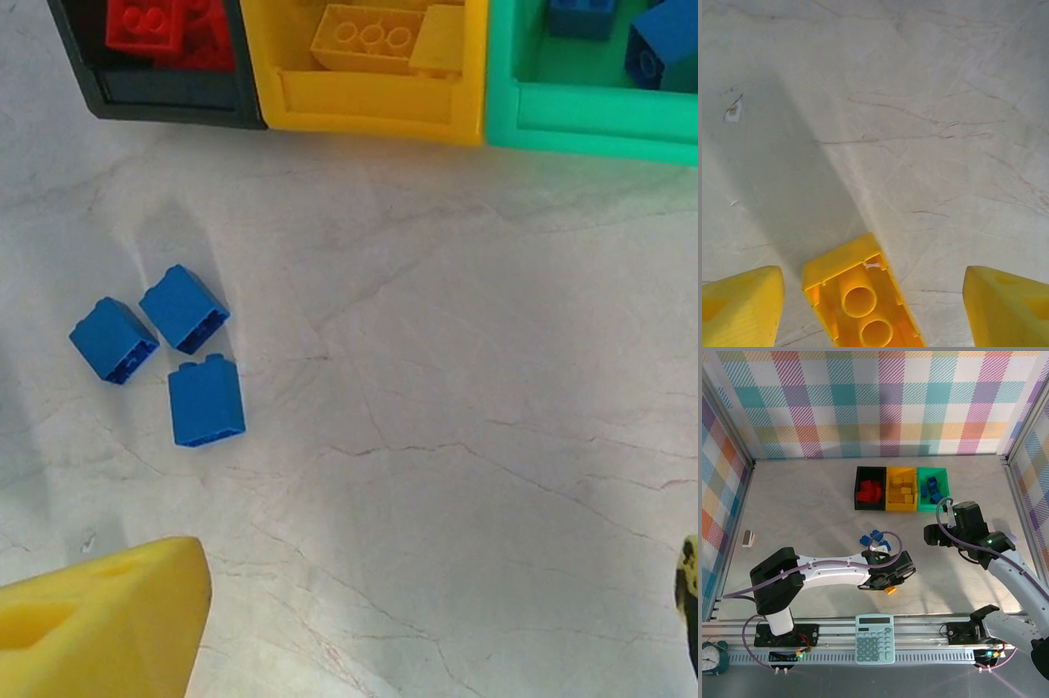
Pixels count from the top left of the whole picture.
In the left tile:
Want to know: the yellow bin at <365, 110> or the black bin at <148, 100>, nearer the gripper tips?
The yellow bin.
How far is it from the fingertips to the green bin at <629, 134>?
222 millimeters.
